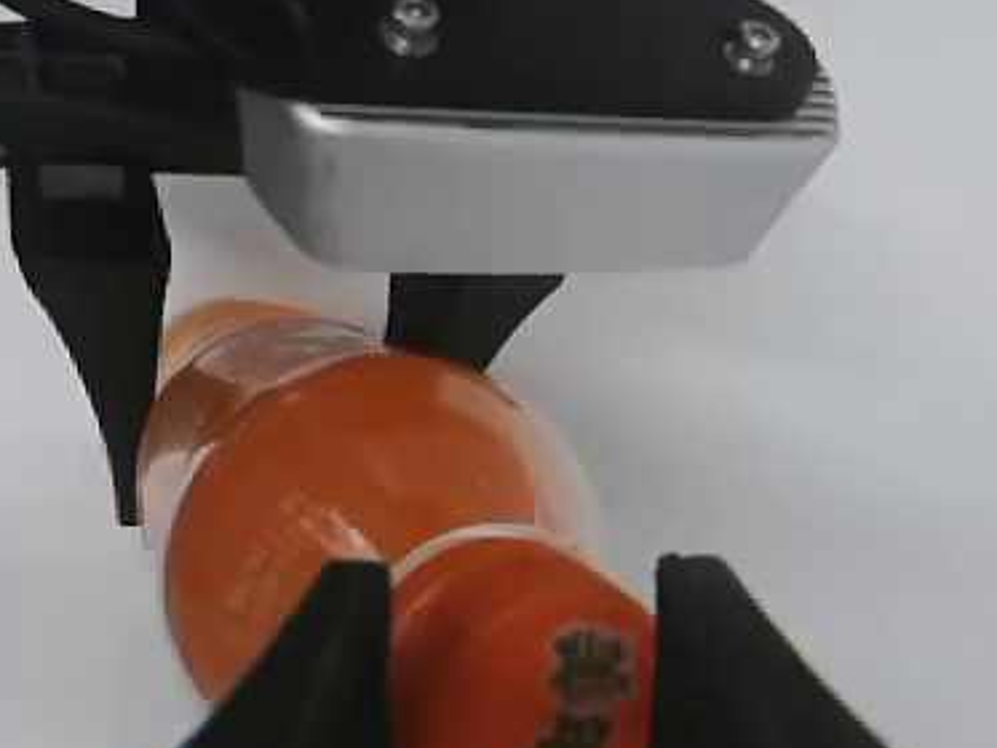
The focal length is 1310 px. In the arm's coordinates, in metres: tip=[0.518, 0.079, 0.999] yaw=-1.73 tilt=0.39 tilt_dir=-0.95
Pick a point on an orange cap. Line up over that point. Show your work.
Orange cap: at (541, 733)
Spot straight below the gripper: (528, 668)
Gap right in the picture ≈ -0.002 m
Gap up in the picture ≈ -0.002 m
Picture right, in the arm's axes = (cos(yaw), sin(yaw)) = (cos(-1.73), sin(-1.73)) = (-0.159, -0.987)
Picture up, in the arm's axes = (-sin(yaw), cos(yaw)) = (0.987, -0.159)
Move = gap right × picture right + gap up × picture up = -0.002 × (-0.159, -0.987) + (-0.002) × (0.987, -0.159) = (-0.002, 0.002) m
Target = tip + move = (0.518, 0.079) + (-0.002, 0.002) = (0.516, 0.081) m
Distance to move = √((-0.002)² + 0.002²) = 0.003 m
Lined up before moving (within 0.02 m)? 0.003 < 0.02, so yes
